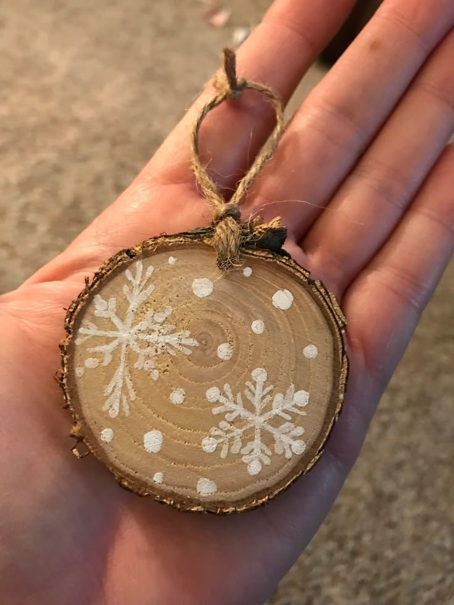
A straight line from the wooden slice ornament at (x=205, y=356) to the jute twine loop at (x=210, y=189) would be 2 inches long.
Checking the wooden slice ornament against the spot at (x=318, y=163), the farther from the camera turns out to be the spot at (x=318, y=163).
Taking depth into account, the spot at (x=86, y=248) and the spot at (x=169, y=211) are 1 inch apart.
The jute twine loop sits 9 inches from the camera.
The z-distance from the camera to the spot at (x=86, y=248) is 9 inches.
